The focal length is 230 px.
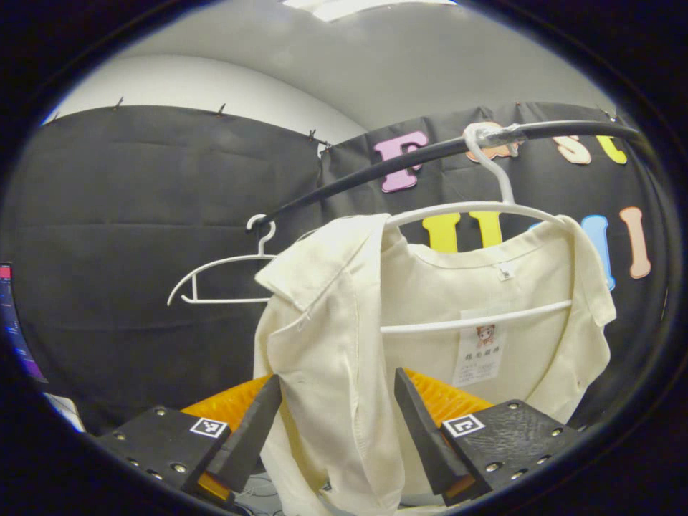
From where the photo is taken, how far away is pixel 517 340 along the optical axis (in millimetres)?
168

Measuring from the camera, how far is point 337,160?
49.10 inches

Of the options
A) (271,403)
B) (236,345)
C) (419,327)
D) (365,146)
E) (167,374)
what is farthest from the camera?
(365,146)

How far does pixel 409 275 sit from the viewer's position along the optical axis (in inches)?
6.76

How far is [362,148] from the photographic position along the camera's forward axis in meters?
1.16

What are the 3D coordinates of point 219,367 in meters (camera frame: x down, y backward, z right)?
(0.481, -0.699, -0.479)

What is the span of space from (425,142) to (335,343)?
1.17 m

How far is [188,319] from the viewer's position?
65.8 cm

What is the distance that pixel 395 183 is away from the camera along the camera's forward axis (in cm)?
100.4

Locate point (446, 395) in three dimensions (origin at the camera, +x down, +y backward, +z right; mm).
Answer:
(84, -94, 57)

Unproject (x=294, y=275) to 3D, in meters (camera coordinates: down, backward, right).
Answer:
(0.012, -0.140, -0.031)

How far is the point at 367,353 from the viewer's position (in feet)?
0.38

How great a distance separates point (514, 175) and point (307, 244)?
0.87 meters

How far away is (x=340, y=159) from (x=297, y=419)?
4.486 ft

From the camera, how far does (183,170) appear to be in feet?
2.35

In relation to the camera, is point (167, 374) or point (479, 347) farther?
point (167, 374)

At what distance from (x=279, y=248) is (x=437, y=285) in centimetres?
89.9

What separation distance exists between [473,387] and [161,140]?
126.5 centimetres

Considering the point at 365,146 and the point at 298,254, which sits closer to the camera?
the point at 298,254

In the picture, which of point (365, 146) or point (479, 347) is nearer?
point (479, 347)

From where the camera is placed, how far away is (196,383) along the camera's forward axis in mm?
611

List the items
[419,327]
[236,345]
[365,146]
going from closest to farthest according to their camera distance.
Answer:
1. [419,327]
2. [236,345]
3. [365,146]

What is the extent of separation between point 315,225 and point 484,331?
105.9cm
